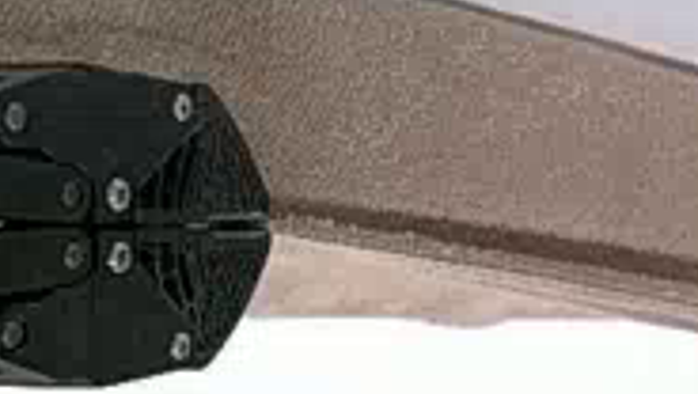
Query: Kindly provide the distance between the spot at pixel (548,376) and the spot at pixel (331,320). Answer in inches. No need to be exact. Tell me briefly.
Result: About 7 in, straight-line.
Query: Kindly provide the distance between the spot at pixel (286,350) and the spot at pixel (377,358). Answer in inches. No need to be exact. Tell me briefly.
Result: About 2 in, straight-line.
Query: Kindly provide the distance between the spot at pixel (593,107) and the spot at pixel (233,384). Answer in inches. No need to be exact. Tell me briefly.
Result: About 12 in, straight-line.
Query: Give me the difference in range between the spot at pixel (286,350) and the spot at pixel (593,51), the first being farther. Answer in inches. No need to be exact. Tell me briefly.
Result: By about 7 in.
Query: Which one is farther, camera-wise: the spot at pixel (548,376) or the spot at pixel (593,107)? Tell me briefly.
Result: Probably the spot at pixel (548,376).
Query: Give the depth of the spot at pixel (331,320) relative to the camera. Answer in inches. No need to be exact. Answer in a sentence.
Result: The camera is 17 in from the spot at pixel (331,320).
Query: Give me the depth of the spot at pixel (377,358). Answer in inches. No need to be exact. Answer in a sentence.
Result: The camera is 19 in from the spot at pixel (377,358).
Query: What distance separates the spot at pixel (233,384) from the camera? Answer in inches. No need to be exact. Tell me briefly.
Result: 20 in from the camera.
